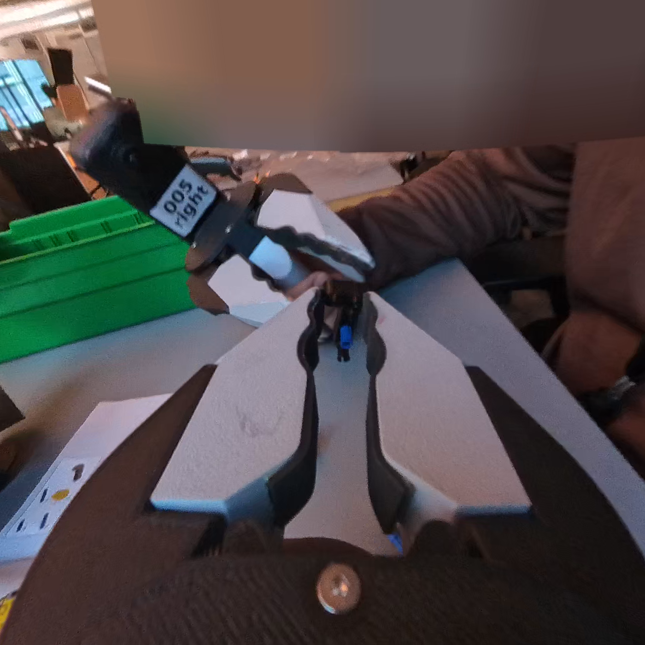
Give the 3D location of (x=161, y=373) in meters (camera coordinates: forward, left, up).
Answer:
(0.332, 0.139, -0.045)

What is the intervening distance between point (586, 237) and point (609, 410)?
119 millimetres

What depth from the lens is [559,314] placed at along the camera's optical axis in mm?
455

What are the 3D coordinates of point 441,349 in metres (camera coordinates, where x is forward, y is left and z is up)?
(0.099, -0.033, -0.007)

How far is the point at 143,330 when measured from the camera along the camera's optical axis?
15.94 inches

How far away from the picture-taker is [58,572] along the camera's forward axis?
5.6 cm

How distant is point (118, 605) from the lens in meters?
0.049

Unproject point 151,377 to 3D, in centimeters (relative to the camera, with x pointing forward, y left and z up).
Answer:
(33.1, 14.7, -4.8)

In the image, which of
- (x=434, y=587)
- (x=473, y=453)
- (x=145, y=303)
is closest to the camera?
(x=434, y=587)

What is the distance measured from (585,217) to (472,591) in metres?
0.278

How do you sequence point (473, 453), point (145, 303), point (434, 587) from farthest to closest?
1. point (145, 303)
2. point (473, 453)
3. point (434, 587)

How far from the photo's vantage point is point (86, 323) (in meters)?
0.407

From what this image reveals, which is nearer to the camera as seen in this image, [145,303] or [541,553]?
[541,553]

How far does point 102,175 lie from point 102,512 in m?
0.202

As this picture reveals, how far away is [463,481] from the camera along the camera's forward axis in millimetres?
66

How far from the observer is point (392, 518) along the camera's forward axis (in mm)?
74

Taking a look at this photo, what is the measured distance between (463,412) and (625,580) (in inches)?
1.43

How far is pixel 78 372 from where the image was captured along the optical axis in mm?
365

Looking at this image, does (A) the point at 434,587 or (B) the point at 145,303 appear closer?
(A) the point at 434,587

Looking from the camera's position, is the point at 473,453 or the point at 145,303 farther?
the point at 145,303

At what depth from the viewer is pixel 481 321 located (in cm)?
29.0

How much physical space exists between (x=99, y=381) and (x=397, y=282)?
0.958ft

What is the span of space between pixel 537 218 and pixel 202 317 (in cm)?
36.5
